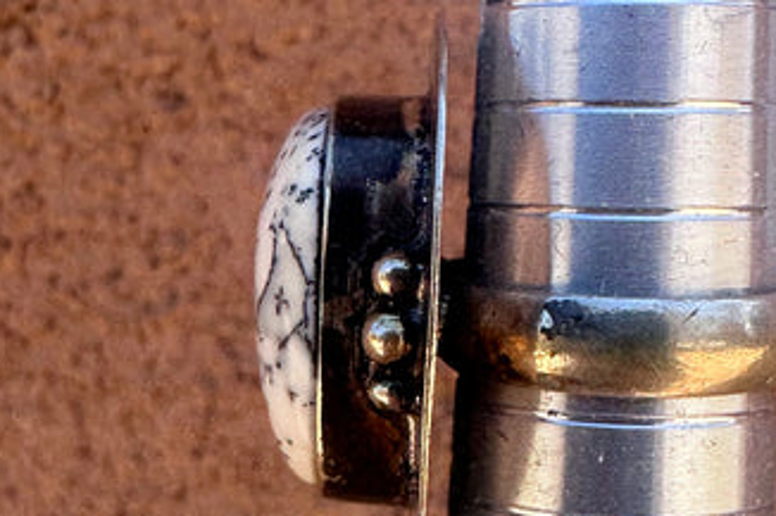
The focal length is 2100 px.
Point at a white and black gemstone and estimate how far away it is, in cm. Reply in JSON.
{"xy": [293, 291], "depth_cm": 12.0}
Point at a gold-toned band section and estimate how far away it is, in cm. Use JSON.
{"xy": [629, 341], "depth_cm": 12.2}
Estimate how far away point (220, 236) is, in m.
0.154
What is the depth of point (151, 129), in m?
0.153
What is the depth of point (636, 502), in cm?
12.6
